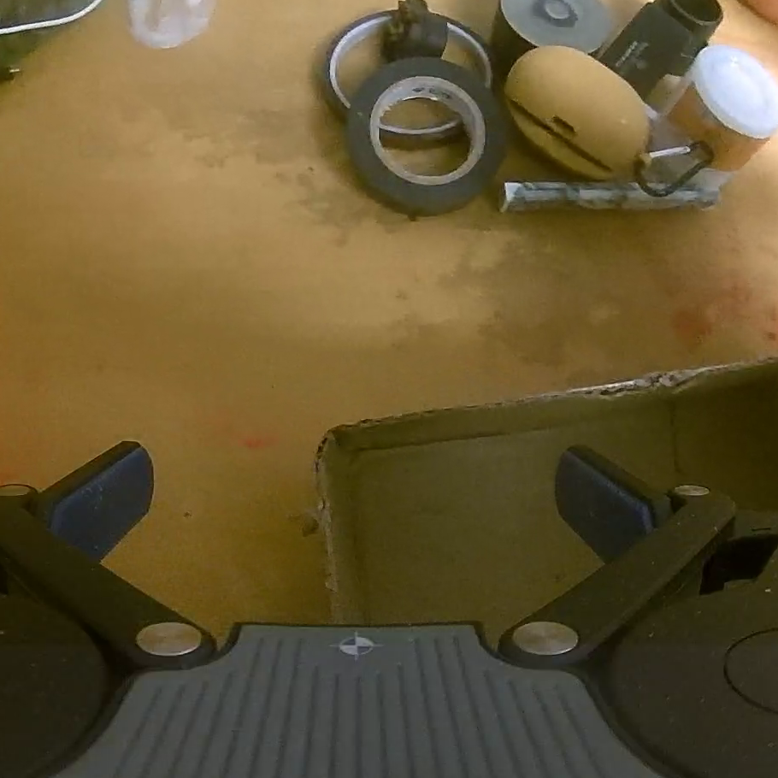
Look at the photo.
> Is the width of the black tape roll located at (x=434, y=79) above 3 centimeters? True or false?
True
